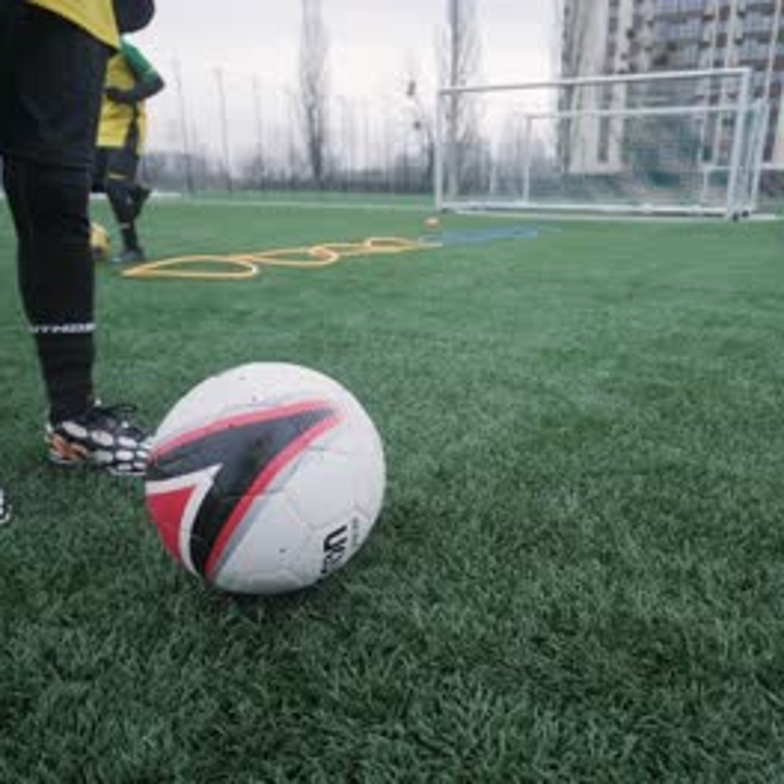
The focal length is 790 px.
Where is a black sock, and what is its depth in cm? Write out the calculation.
Position in the image: (54, 277)
Opposite edges: (40, 164), (72, 417)
Size in the image = sqrt((72 - 40)^2 + (417 - 164)^2) = 255 px
Actual size ≈ 33.3 cm
Depth = focal length * actual size / size in the image = 790 * 33.3 / 255 = 103.2 cm
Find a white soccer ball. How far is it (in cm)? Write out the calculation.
Position in the image: (265, 479)
Opposite edges: (155, 527), (375, 432)
Size in the image = sqrt((375 - 155)^2 + (527 - 432)^2) = 240 px
Actual size ≈ 23.4 cm
Depth = focal length * actual size / size in the image = 790 * 23.4 / 240 = 77.0 cm
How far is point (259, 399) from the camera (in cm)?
79.6
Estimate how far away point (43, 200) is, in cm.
99.3
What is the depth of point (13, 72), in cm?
94.8
